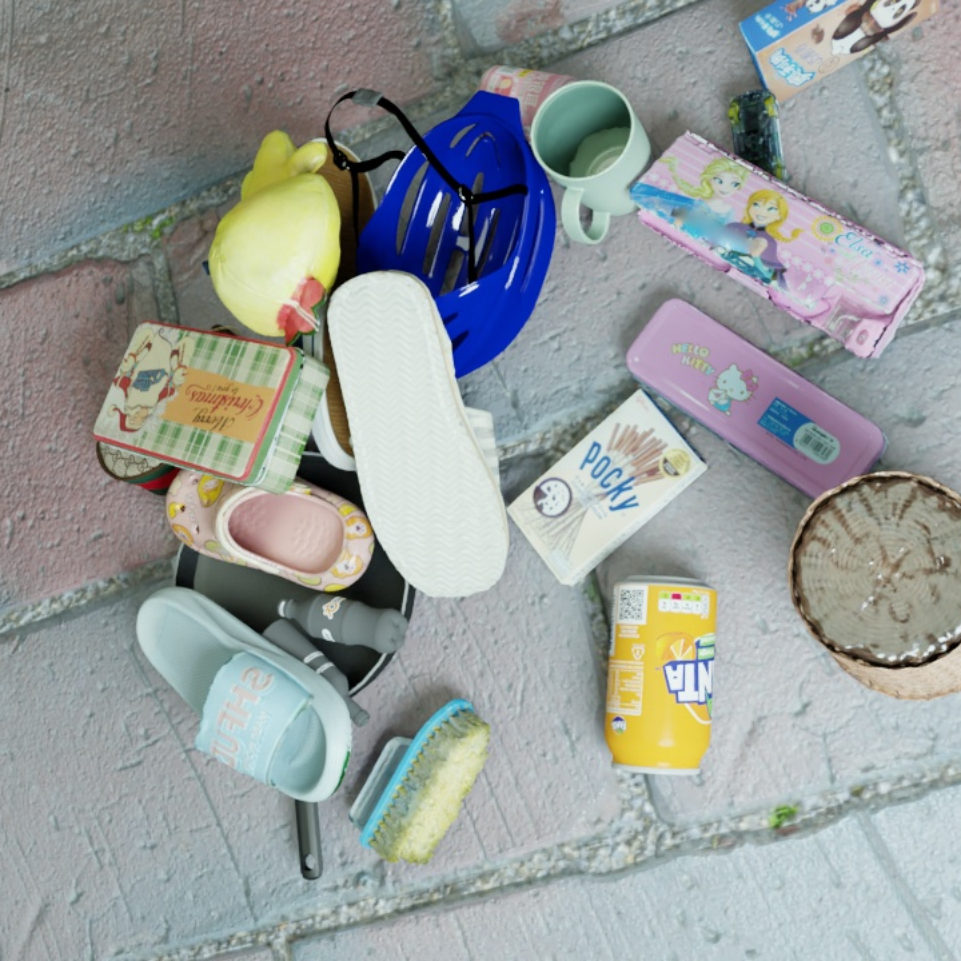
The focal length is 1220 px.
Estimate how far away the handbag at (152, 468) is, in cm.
109.9
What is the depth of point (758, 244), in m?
0.901
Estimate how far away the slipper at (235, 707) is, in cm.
97.5
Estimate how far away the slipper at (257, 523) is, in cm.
100.6
